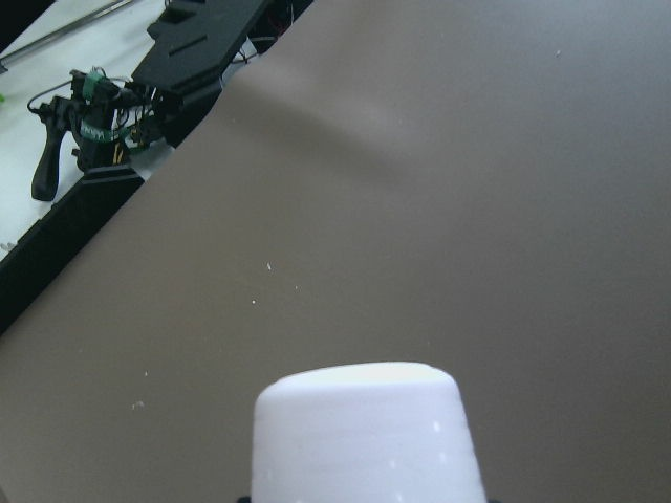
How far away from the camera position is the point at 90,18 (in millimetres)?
828

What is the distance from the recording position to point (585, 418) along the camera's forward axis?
331mm

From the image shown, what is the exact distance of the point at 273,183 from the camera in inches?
19.41

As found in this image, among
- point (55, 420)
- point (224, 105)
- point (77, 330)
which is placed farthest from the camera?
point (224, 105)

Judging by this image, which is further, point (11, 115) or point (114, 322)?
point (11, 115)

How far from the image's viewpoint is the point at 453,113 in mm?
467

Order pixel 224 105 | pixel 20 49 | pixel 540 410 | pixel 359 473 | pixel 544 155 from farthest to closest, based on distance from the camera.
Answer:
pixel 20 49
pixel 224 105
pixel 544 155
pixel 540 410
pixel 359 473

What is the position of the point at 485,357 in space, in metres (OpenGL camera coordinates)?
(0.112, -0.078, -0.365)

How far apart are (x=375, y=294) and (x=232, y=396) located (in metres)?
0.148

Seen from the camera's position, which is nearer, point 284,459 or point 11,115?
point 284,459

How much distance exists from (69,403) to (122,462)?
0.085 m

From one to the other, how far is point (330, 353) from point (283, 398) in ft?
0.922

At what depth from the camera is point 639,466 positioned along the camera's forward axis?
31.1 cm

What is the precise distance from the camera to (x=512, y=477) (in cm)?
32.8

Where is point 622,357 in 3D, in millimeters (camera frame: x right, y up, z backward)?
(200, -72, -340)

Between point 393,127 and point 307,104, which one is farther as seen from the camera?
point 307,104

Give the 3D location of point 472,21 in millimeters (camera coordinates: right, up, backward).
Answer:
(142, 243, -507)

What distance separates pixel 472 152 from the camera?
1.452 feet

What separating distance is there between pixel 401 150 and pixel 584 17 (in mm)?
220

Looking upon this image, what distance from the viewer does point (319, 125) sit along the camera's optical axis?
1.663ft

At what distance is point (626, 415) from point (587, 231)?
0.139 metres

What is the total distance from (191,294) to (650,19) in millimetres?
499

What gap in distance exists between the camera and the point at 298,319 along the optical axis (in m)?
0.423
